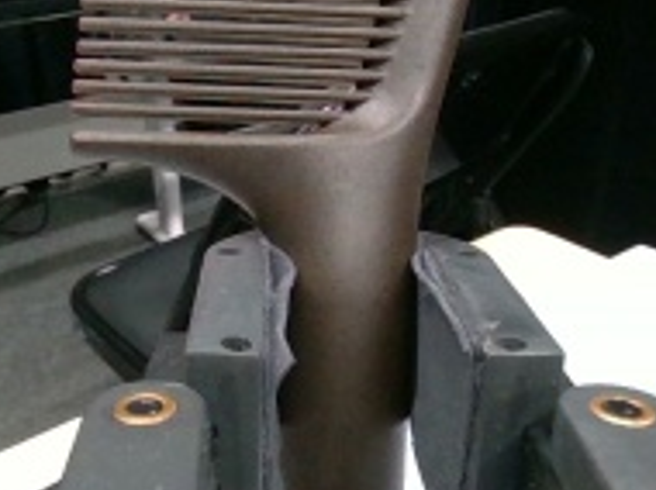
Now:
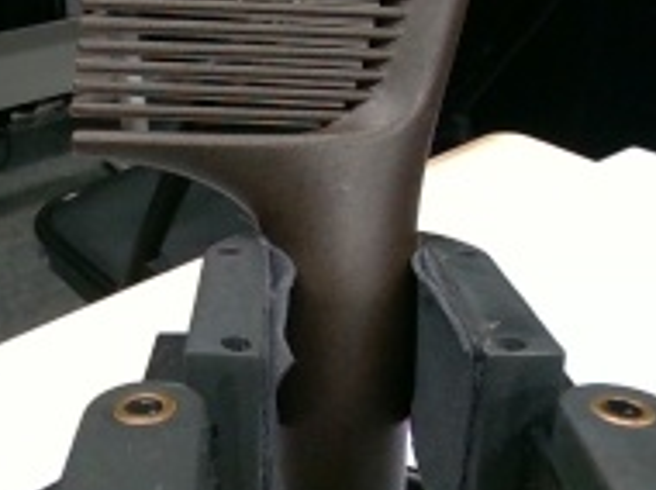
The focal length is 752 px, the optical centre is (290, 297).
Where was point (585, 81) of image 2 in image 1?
[607, 156]
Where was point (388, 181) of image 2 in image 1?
moved
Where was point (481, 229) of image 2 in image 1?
hidden
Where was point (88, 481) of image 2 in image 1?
on the gripper
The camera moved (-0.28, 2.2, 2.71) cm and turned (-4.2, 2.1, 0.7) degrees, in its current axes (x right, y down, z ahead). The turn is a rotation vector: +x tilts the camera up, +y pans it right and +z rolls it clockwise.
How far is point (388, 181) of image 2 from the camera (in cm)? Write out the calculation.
Match in image 1: it moved, so can't triangulate
Estimated depth ≈ 10.0 cm
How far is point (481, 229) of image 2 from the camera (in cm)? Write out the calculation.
Match in image 1: hidden, so can't triangulate
Estimated depth ≈ 41.3 cm
